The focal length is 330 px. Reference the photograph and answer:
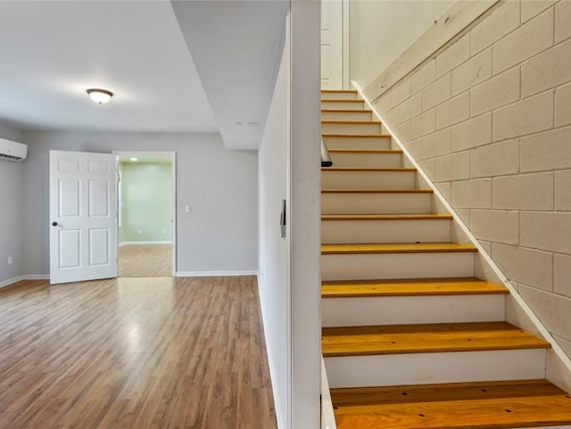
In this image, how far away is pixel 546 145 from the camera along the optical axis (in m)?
1.44

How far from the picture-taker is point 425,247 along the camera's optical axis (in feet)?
6.42

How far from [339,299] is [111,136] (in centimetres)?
518

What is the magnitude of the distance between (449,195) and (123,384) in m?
2.50

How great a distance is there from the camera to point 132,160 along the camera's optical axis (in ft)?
29.7

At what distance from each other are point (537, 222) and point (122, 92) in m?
3.74

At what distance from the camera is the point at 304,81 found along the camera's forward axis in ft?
4.08

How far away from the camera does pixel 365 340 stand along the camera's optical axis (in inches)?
58.8

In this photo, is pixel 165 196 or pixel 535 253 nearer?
pixel 535 253

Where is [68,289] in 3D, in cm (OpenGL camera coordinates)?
(-308, -107, -456)

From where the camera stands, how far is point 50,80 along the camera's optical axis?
10.2ft

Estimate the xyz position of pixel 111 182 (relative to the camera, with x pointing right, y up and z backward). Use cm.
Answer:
(-283, 52, -525)

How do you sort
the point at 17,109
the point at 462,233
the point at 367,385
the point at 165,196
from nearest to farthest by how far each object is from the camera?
the point at 367,385
the point at 462,233
the point at 17,109
the point at 165,196

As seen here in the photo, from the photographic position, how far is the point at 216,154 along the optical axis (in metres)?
5.50

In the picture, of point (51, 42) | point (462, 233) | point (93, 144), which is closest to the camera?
point (462, 233)

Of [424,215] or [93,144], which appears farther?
[93,144]

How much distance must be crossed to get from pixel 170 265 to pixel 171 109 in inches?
133

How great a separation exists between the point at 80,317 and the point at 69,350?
848 mm

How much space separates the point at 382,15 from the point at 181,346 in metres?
3.75

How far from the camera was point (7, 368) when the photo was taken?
2.37m

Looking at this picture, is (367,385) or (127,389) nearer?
(367,385)

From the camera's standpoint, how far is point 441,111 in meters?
2.23

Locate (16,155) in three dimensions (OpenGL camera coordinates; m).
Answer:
(-4.03, 0.89, -4.78)
